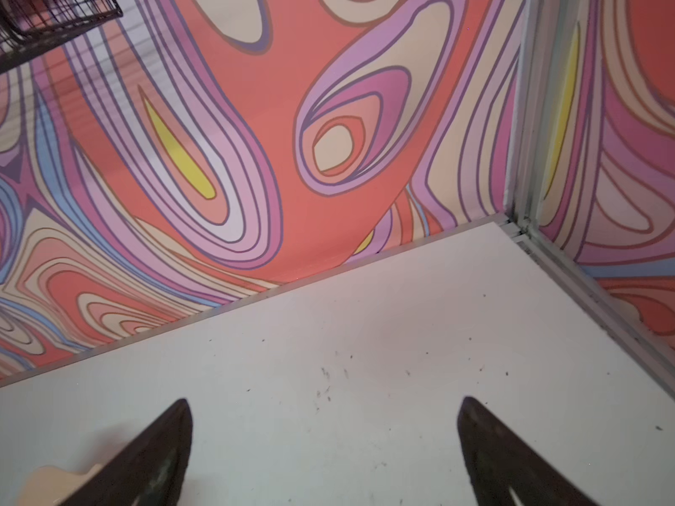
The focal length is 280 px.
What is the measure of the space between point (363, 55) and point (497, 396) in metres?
0.384

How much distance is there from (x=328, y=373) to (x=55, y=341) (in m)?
0.571

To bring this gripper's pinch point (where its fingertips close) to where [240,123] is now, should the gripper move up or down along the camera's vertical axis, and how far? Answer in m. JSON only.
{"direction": "up", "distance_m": 0.209}

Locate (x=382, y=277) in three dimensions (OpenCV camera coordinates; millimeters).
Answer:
(69, 36, 447)

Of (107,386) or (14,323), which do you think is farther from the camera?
(14,323)

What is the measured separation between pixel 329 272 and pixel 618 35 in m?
0.426

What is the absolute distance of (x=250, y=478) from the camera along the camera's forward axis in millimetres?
305

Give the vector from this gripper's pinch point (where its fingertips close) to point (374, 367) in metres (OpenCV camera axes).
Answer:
(0.051, 0.083, 0.259)

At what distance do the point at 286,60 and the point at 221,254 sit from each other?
29.4 centimetres

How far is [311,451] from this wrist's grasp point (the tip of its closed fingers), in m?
0.263

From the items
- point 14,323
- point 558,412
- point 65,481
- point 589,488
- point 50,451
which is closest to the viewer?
point 589,488

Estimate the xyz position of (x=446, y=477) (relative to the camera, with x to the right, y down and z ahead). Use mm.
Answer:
(98, 191, 264)

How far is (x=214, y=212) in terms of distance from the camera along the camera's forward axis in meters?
0.431

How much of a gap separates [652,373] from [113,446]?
2.045ft

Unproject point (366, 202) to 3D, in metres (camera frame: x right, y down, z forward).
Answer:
(0.045, -0.075, 0.454)

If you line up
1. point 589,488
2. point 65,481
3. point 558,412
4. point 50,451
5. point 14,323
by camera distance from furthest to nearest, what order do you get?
point 14,323 → point 50,451 → point 65,481 → point 558,412 → point 589,488

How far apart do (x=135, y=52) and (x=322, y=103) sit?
8.67 inches

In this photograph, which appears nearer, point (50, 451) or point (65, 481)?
point (65, 481)

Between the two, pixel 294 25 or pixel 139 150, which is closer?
pixel 294 25

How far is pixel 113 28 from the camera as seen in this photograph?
29.5cm

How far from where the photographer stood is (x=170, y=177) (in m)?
0.392

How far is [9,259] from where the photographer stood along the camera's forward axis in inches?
16.84

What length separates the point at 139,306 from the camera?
20.26 inches

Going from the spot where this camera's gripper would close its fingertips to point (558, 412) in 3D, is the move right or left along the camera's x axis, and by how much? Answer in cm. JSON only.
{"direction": "right", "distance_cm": 21.1}

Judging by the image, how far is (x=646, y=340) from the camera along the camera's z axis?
33.6 cm

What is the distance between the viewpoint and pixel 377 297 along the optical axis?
42.5 cm

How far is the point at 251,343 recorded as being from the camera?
1.412 feet
